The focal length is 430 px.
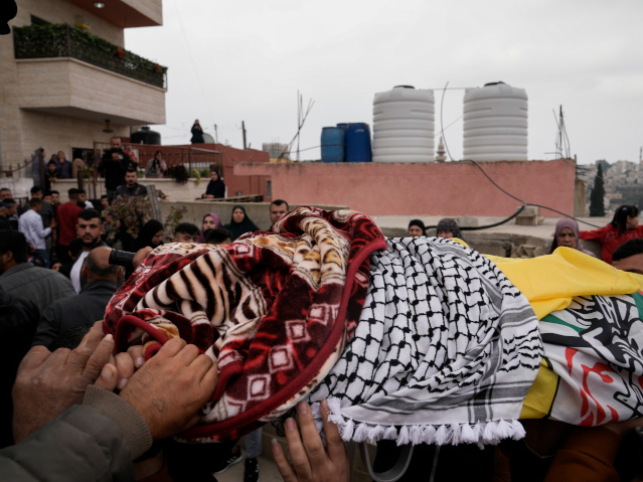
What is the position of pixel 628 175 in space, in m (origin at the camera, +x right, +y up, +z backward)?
(16.95, 3.61, -23.25)

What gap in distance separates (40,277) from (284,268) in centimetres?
322

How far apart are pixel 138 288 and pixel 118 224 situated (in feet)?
20.2

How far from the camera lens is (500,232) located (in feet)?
17.7

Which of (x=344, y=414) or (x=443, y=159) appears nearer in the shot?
(x=344, y=414)

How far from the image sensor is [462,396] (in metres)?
1.00

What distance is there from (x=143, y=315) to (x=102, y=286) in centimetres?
239

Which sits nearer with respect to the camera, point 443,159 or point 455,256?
point 455,256

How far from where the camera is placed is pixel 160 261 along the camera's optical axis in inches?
48.4

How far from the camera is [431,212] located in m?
7.92

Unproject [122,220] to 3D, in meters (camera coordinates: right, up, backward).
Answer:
(-3.06, 0.31, -6.72)

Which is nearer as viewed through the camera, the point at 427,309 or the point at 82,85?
the point at 427,309

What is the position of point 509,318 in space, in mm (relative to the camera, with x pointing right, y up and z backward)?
(482, -198, -1087)

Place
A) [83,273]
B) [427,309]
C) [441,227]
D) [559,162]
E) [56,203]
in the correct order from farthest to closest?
1. [56,203]
2. [559,162]
3. [441,227]
4. [83,273]
5. [427,309]

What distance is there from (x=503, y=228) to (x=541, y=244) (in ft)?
3.56

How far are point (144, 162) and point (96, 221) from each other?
14.9m

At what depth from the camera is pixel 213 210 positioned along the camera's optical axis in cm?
804

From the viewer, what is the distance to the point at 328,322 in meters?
0.97

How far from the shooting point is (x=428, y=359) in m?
1.02

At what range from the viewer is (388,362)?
100cm

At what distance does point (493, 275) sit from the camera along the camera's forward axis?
46.7 inches

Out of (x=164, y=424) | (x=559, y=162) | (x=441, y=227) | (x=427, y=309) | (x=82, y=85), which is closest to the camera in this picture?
(x=164, y=424)

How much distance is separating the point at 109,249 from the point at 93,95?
51.5 feet
